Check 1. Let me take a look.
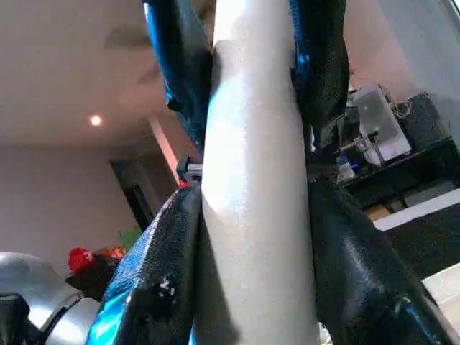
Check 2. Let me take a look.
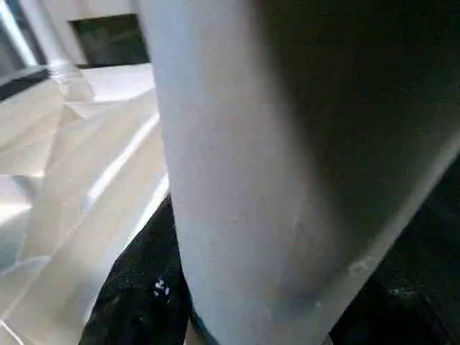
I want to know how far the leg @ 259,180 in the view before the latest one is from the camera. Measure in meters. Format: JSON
{"estimate_m": 0.086}
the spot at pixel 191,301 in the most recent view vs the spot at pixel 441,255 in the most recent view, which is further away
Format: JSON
{"estimate": "spot at pixel 441,255 in the most recent view"}
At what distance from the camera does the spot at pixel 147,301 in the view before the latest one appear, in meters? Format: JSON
{"estimate_m": 0.061}
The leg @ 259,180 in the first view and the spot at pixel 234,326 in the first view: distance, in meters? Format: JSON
{"estimate_m": 0.041}
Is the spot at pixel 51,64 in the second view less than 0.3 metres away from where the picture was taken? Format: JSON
{"estimate": false}
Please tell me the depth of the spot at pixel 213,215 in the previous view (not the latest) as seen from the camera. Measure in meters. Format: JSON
{"estimate_m": 0.086}
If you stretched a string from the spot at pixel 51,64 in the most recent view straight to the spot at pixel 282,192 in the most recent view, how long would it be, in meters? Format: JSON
{"estimate_m": 0.593}
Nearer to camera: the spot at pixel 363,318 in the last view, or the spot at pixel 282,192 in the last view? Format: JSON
{"estimate": "spot at pixel 282,192 in the last view"}
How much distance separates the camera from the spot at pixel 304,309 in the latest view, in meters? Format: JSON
{"estimate_m": 0.065}
